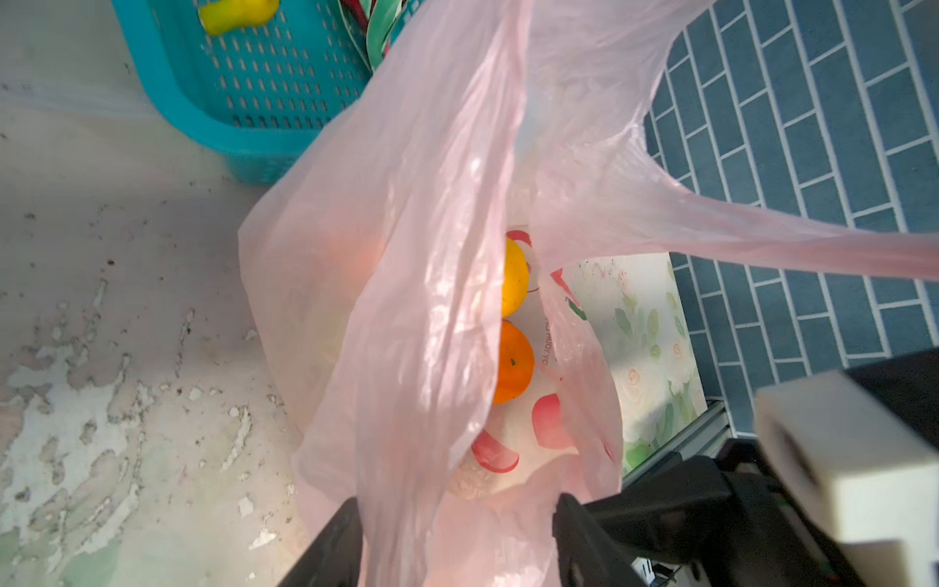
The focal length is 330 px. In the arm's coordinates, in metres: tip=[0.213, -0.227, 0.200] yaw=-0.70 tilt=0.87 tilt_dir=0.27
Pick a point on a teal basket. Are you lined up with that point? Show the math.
Teal basket: pixel (249, 88)
Spot straight below the gripper: (310, 439)
Gap right in the image ≈ -0.069 m
Gap up in the image ≈ 0.256 m
Image right, in the arm's axes = (cos(yaw), sin(yaw)) = (cos(-0.70), sin(-0.70)) = (0.765, -0.644)
Image up, in the arm's axes = (-sin(yaw), cos(yaw)) = (0.644, 0.765)
Move = gap right × image right + gap up × image up = -0.069 × (0.765, -0.644) + 0.256 × (0.644, 0.765) = (0.112, 0.240) m
Goal = tip + move = (0.213, -0.227) + (0.112, 0.240) = (0.325, 0.013) m
Distance to move = √(0.112² + 0.240²) = 0.265 m
Lined up (within 0.02 m)? 0.265 ≥ 0.02, so no
